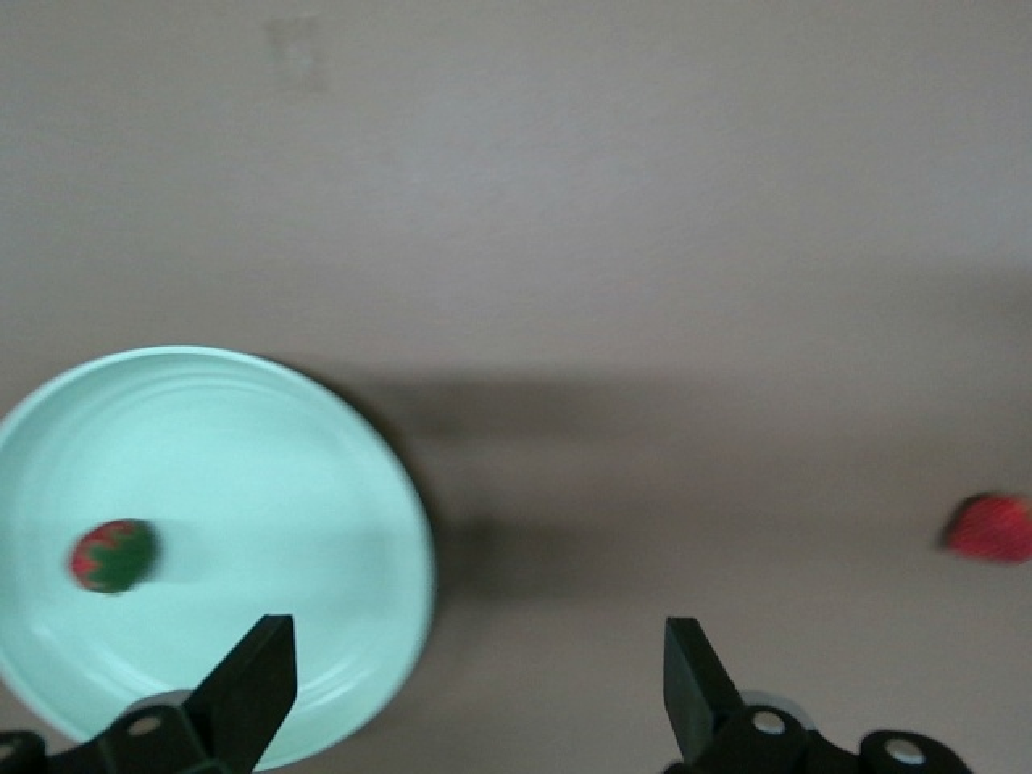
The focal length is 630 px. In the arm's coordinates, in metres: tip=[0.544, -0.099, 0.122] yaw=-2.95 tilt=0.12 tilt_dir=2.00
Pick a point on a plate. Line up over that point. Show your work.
Plate: at (378, 499)
Going straight down, the gripper lands at: (490, 472)
Error right in the picture ~ -0.051 m
Error up in the picture ~ -0.009 m
Picture right, in the arm's axes = (cos(yaw), sin(yaw)) = (cos(-2.95), sin(-2.95)) = (-0.982, -0.190)
Picture up, in the arm's axes = (-sin(yaw), cos(yaw)) = (0.190, -0.982)
Move = error right * picture right + error up * picture up = -0.051 * (-0.982, -0.190) + (-0.009) * (0.190, -0.982) = (0.048, 0.019) m
Goal = tip + move = (0.544, -0.099) + (0.048, 0.019) = (0.592, -0.080) m
Length of the move = sqrt(0.048**2 + 0.019**2) = 0.052 m
Lined up already (within 0.02 m)? 0.052 >= 0.02, so no
